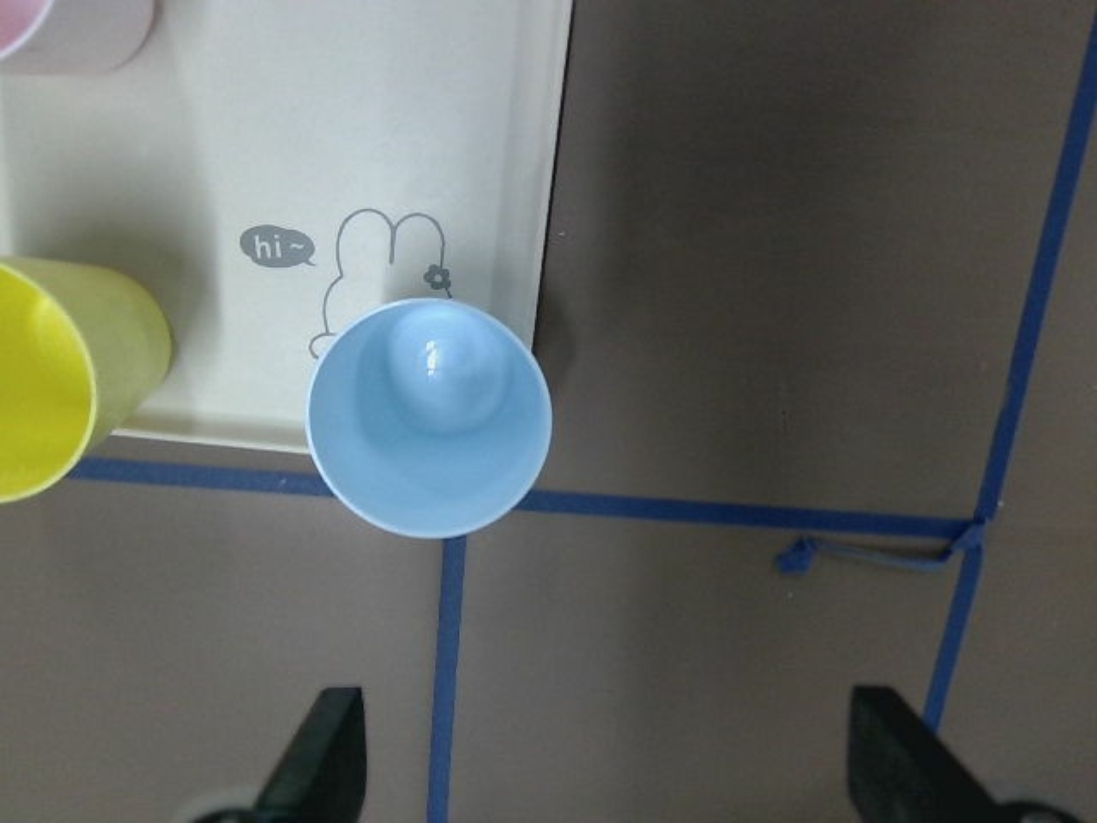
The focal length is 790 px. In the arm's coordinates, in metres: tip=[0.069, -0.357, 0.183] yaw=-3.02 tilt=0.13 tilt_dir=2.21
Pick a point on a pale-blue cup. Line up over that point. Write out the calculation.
Pale-blue cup: pixel (429, 417)
Spot straight below the gripper: (555, 451)
Gap right in the image ≈ -0.052 m
Gap up in the image ≈ 0.018 m
Image right, in the arm's axes = (cos(yaw), sin(yaw)) = (cos(-3.02), sin(-3.02)) = (-0.993, -0.121)
Image up, in the arm's axes = (-sin(yaw), cos(yaw)) = (0.121, -0.993)
Move = gap right * image right + gap up * image up = -0.052 * (-0.993, -0.121) + 0.018 * (0.121, -0.993) = (0.054, -0.012) m
Target = tip + move = (0.069, -0.357) + (0.054, -0.012) = (0.123, -0.369) m
Distance to move = sqrt(0.054^2 + (-0.012)^2) = 0.055 m
Already lined up (within 0.02 m)? 0.055 >= 0.02, so no
